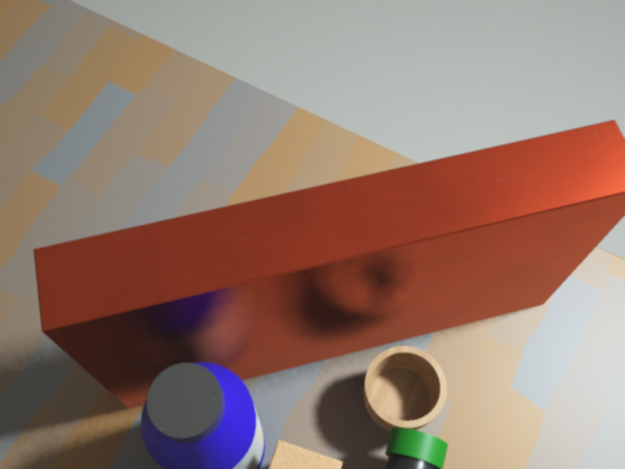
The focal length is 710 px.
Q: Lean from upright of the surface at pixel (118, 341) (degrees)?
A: 0
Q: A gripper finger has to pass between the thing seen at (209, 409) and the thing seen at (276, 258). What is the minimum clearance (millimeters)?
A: 8
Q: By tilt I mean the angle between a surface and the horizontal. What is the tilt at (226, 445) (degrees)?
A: 64
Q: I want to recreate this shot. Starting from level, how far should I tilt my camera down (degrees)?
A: 65
